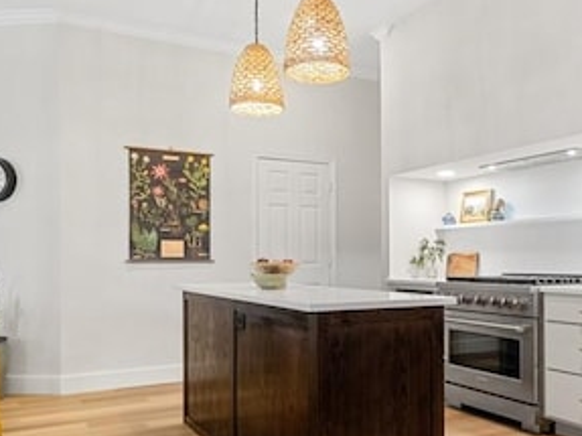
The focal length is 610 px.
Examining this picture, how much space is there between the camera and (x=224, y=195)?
558 cm

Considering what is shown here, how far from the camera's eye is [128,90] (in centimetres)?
529

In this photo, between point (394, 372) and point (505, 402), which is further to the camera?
point (505, 402)

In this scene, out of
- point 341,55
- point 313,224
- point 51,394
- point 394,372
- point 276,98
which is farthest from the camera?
point 313,224

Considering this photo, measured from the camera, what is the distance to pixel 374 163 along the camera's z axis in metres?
6.39

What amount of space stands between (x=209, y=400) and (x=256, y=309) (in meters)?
0.95

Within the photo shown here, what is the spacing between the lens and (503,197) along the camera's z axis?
4.51m

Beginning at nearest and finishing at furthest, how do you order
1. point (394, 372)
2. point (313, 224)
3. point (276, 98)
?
1. point (394, 372)
2. point (276, 98)
3. point (313, 224)

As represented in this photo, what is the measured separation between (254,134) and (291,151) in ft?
1.31

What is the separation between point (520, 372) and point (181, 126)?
11.5 ft

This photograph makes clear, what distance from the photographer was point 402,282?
178 inches

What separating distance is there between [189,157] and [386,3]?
2.08m

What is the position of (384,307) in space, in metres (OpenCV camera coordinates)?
(0.37, 0.36, 2.35)

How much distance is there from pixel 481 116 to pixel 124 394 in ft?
11.1

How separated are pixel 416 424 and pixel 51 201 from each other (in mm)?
3627

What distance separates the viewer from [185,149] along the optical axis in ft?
17.9

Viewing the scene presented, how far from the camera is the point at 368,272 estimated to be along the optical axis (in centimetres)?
628

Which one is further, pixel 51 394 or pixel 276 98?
pixel 51 394

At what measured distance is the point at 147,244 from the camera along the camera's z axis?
527cm

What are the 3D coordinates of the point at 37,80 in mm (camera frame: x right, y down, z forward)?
(-1937, -1043, 5025)

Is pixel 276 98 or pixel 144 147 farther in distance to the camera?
pixel 144 147

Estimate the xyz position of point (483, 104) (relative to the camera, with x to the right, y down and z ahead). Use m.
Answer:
(1.33, -0.77, 4.13)

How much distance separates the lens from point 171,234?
536 cm
